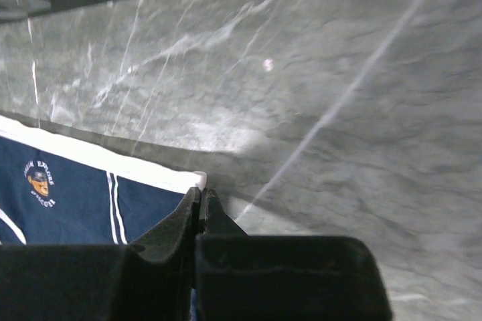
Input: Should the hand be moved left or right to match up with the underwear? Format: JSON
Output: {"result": "left"}
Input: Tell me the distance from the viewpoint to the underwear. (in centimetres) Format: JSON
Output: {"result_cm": 22.5}
